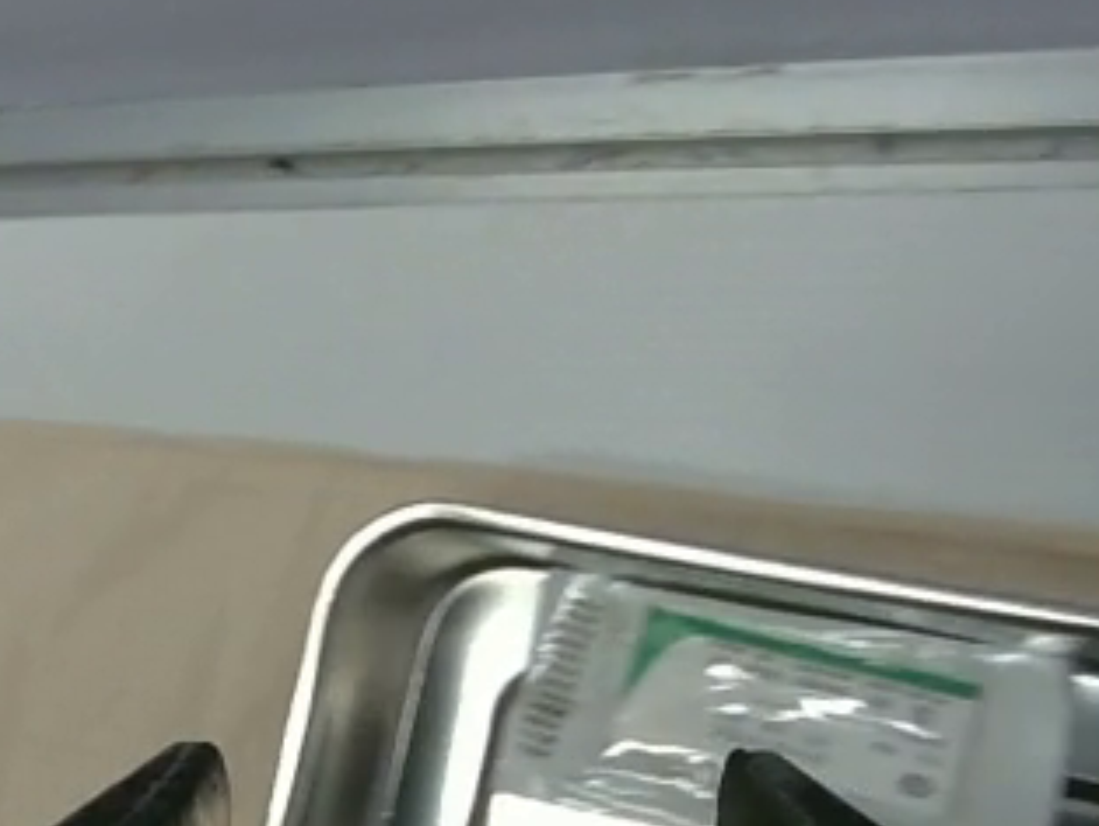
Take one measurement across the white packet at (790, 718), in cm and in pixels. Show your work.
Actual span ≈ 12.2 cm
Endpoints: (533, 666), (1061, 774)
Apparent span = √((1061 - 533)² + (774 - 666)²) = 539 px
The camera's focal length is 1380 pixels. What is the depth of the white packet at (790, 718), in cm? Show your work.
Depth = focal length · actual span / apparent span = 1380 · 12.2 / 539 = 31.2 cm
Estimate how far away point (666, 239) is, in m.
0.353
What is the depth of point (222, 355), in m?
0.403
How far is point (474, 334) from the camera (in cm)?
37.1
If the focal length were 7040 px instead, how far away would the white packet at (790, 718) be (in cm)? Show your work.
Depth = focal length · actual span / apparent span = 7040 · 12.2 / 539 = 159.3 cm
